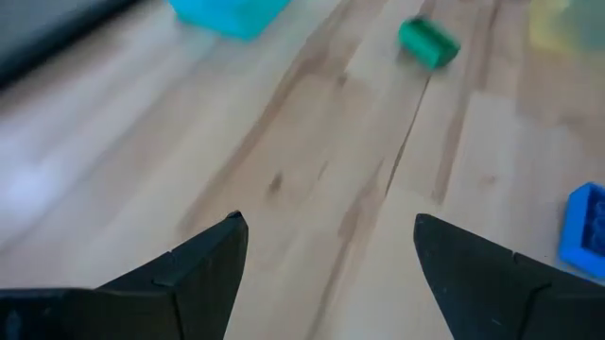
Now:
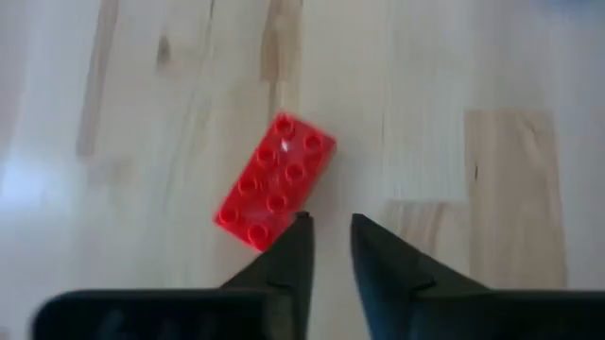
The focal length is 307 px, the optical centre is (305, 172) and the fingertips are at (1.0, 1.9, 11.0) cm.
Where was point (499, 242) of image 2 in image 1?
out of view
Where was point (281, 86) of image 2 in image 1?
[351, 248]
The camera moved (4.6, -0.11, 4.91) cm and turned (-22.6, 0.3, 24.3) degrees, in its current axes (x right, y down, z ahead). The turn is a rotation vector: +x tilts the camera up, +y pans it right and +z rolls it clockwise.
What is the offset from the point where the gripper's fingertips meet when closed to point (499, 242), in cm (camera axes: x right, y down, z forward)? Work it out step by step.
Match in image 1: out of view, so can't triangulate
Depth ≈ 14.9 cm
Right of the camera = (x - centre x) * depth / focal length = (499 - 305) * 14.9 / 307 = 9.4 cm
Down from the camera = (y - centre y) * depth / focal length = (242 - 172) * 14.9 / 307 = 3.4 cm
From the fingertips = (right, down, depth) - fingertips = (9.4, 3.4, 14.9) - (1.0, 1.9, 11.0) = (8.4, 1.5, 3.9) cm
Is that point where the fingertips would close? no
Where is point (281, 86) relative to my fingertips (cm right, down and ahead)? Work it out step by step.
Match in image 1: (351, 248)
Lens distortion: small
With the camera's turn undone = (351, 248) rotated by (22.6, -0.3, -24.3) degrees = (351, 103)
Parallax in x = 351 - 281 = 70 px
Pixels from centre = 351 - 305 = 46 px
Depth = (focal length * move right - pixels from centre * move ahead) / parallax = (307 * 4.6 - 46 * 4.91) / 70 = (1412.2 - 225.86) / 70 = 1186.34 / 70 = 16.9 cm
Right of the camera = (x - centre x) * depth / focal length = (281 - 305) * 16.9 / 307 = -1.3 cm
Down from the camera = (y - centre y) * depth / focal length = (86 - 172) * 16.9 / 307 = -4.7 cm
From the fingertips = (right, down, depth) - fingertips = (-1.3, -4.7, 16.9) - (1.0, 1.9, 11.0) = (-2.3, -6.6, 5.9) cm
Is that point where the fingertips would close? no
